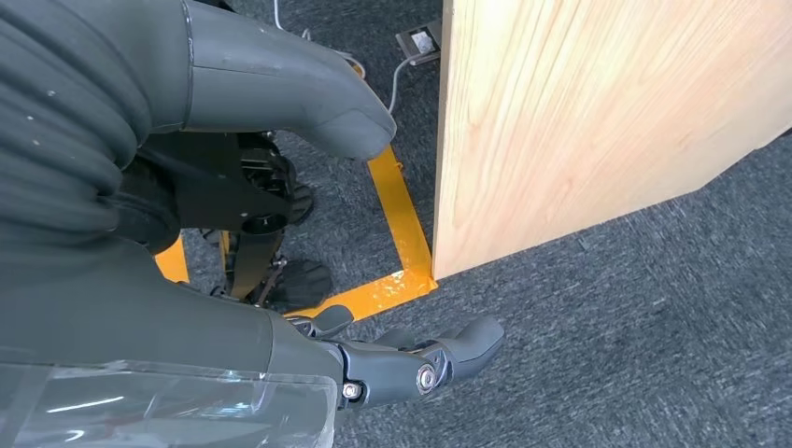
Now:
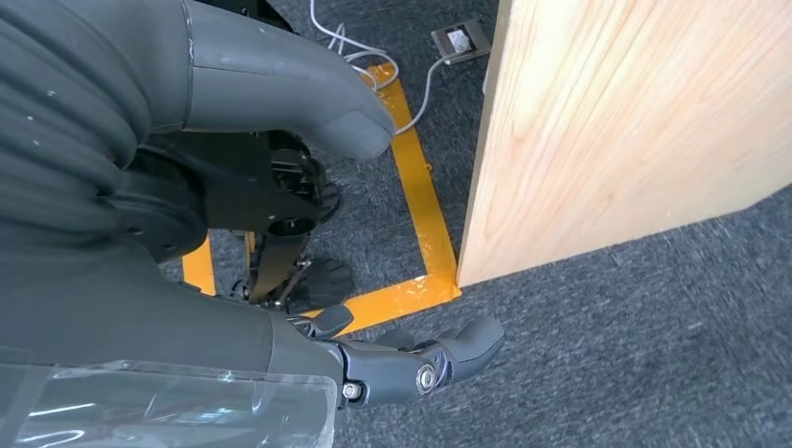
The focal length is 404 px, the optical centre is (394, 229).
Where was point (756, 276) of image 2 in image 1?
[711, 252]
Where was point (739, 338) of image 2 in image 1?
[699, 310]
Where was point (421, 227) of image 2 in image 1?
[395, 223]
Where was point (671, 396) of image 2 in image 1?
[641, 369]
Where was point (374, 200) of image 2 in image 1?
[348, 200]
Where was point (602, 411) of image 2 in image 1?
[578, 389]
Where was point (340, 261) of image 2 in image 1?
[317, 262]
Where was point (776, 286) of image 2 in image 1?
[729, 259]
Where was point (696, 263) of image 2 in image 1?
[656, 243]
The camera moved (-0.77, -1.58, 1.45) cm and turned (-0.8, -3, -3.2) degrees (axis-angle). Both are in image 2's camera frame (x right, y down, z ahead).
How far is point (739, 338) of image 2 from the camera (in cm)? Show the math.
Match in image 1: (699, 310)
Lens distortion: small
With the camera's turn undone = (699, 310) rotated by (0.8, 3, 3.2) degrees = (727, 326)
Disparity in x = 727 - 739 = -12 px
Pixels from centre = 727 - 394 = 333 px
Depth = (focal length * move right - pixels from centre * move ahead) / disparity = (404 * (-0.77) - 333 * 1.45) / (-12) = (-311.08 - 482.85) / (-12) = -793.93 / (-12) = 66.2 cm
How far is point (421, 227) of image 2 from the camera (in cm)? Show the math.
Match in image 1: (395, 223)
Lens distortion: small
With the camera's turn undone = (395, 223) rotated by (0.8, 3, 3.2) degrees = (417, 218)
Disparity in y = 218 - 227 = -9 px, too small to triangulate
Depth by eye ≈ 78.5 cm
